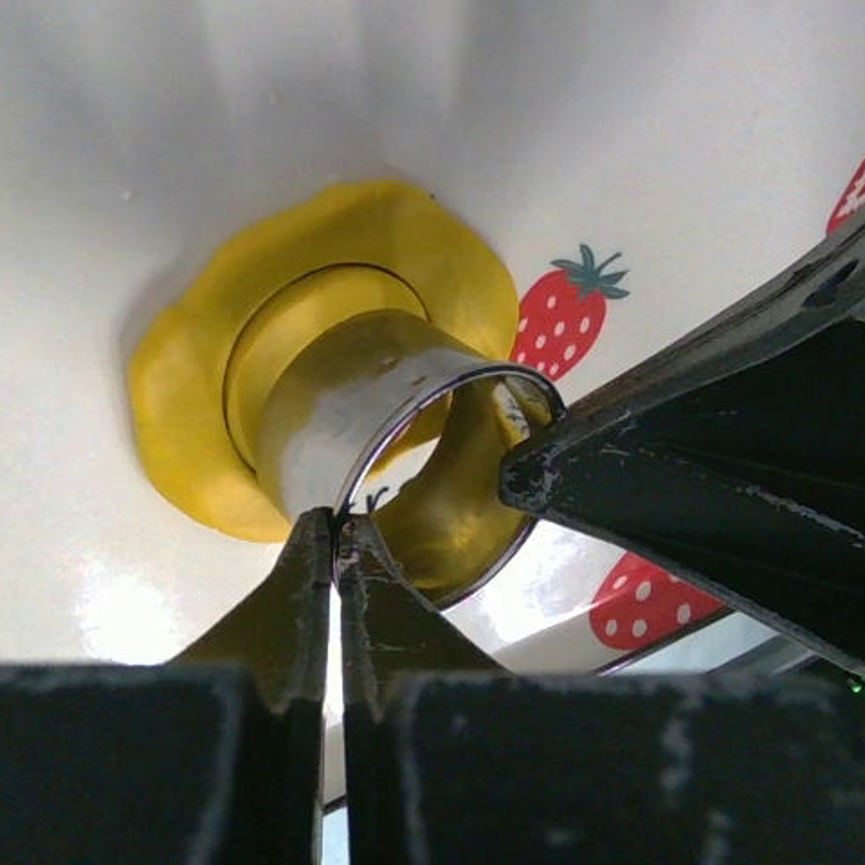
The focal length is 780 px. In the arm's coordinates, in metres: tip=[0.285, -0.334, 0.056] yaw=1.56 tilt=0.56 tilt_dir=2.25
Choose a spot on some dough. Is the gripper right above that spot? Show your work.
Dough: at (182, 390)
Going straight down, the gripper lands at: (301, 484)
Error right in the picture ≈ -0.018 m
Error up in the picture ≈ 0.018 m
Picture right, in the arm's axes = (cos(yaw), sin(yaw)) = (cos(1.56), sin(1.56)) = (0.011, 1.000)
Picture up, in the arm's axes = (-sin(yaw), cos(yaw)) = (-1.000, 0.011)
Move = error right × picture right + error up × picture up = -0.018 × (0.011, 1.000) + 0.018 × (-1.000, 0.011) = (-0.018, -0.018) m
New position = tip + move = (0.285, -0.334) + (-0.018, -0.018) = (0.267, -0.352) m
Distance to move = √((-0.018)² + (-0.018)²) = 0.025 m
Lined up (within 0.02 m)? 0.025 ≥ 0.02, so no
